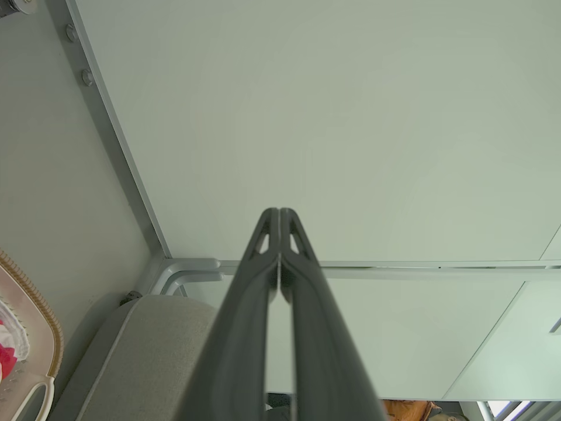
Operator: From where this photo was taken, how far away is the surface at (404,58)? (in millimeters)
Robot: 533 millimeters.
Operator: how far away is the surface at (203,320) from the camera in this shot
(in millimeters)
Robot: 649 millimeters.
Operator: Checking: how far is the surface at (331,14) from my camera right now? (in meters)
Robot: 0.498 meters.
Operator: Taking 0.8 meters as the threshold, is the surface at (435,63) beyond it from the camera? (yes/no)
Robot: No.
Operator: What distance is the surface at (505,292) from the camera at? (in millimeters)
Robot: 929 millimeters.
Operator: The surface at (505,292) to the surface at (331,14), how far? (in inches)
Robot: 38.8 inches.
